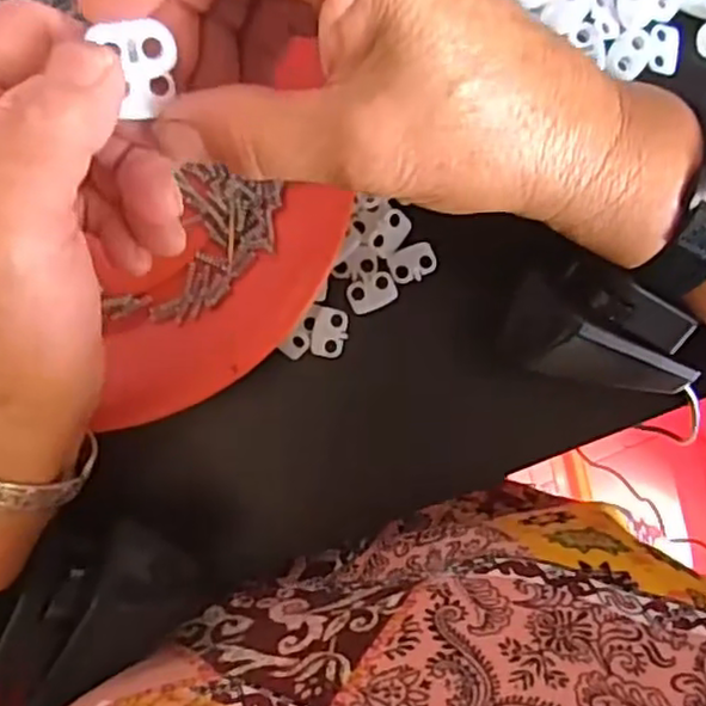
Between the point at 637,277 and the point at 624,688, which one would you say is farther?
the point at 637,277

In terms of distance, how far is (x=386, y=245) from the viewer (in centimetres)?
31.1

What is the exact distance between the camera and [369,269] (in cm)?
31.1

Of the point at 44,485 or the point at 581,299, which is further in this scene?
the point at 581,299

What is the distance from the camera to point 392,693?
0.713 feet

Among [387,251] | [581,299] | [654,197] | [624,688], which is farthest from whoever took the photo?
[387,251]

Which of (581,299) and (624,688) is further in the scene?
(581,299)

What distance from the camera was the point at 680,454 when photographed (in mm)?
639

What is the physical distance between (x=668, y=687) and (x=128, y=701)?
0.152 m

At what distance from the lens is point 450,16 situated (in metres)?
0.193

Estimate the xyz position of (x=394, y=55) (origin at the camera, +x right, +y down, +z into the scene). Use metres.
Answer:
(0.011, -0.071, 0.195)

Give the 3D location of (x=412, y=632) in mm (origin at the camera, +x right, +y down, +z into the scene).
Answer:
(19, 85, 235)

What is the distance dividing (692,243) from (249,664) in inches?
7.18

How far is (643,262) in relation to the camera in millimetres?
237

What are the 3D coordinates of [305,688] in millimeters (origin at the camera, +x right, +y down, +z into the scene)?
(-13, 96, 225)

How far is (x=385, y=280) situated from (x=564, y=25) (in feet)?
0.397

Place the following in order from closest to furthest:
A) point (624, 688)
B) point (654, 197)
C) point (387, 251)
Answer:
point (624, 688)
point (654, 197)
point (387, 251)

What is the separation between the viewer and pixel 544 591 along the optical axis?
0.231 meters

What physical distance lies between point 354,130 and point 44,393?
0.100 m

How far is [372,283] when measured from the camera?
0.311 m

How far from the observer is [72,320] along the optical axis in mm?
203

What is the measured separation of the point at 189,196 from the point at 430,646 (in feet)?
0.599

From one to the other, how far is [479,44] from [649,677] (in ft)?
0.560
